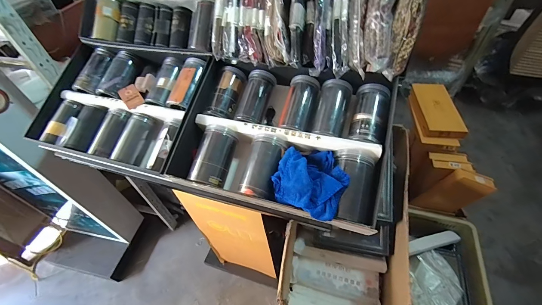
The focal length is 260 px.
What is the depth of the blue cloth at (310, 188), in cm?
43.9
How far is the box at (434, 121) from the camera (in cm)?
111.1
